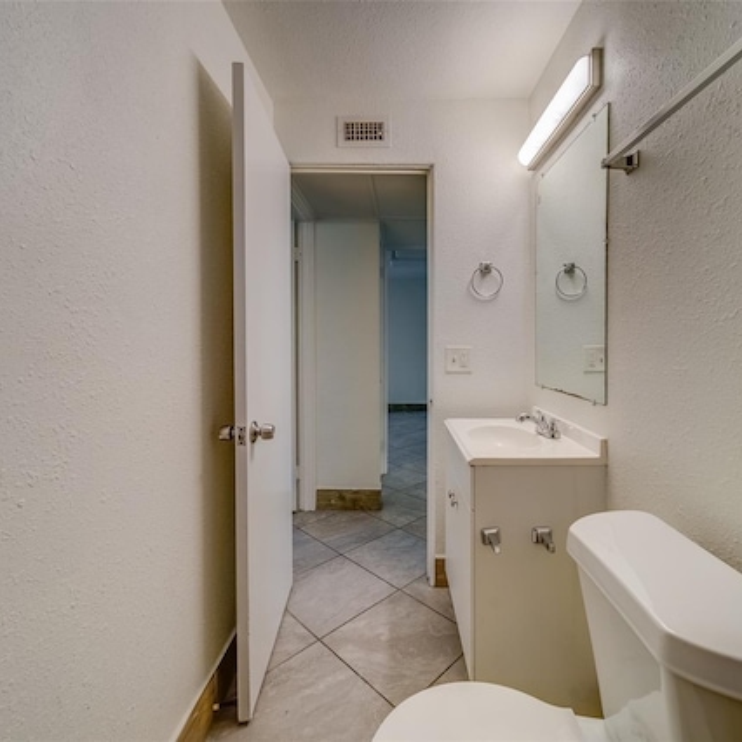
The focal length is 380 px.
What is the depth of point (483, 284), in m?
1.760
